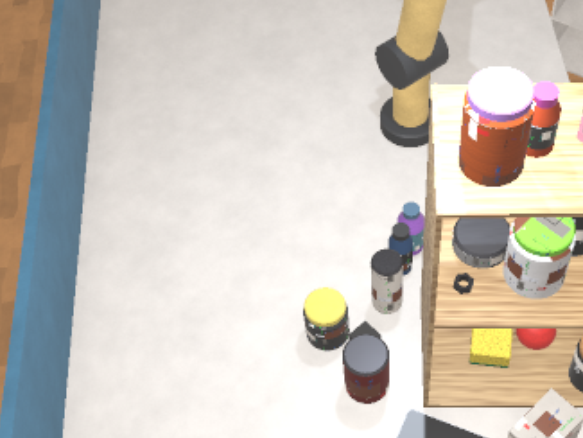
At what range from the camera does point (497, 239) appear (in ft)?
4.407

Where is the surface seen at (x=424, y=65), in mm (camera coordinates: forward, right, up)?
(1690, 237, 275)

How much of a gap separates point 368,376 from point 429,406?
0.143 metres

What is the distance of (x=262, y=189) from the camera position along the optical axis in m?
1.822

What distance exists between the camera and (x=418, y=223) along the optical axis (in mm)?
1639

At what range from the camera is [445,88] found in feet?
3.955

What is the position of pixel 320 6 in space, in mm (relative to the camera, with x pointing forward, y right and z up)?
(2101, 64, 470)

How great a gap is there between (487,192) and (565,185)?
3.69 inches

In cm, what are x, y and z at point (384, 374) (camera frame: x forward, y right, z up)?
(148.6, 14.7, -24.4)

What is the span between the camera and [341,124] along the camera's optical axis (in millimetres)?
1899

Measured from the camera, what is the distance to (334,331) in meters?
1.554

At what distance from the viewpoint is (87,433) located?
1.566 m

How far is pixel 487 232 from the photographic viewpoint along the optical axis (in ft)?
4.436

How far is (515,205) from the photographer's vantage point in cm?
109.3
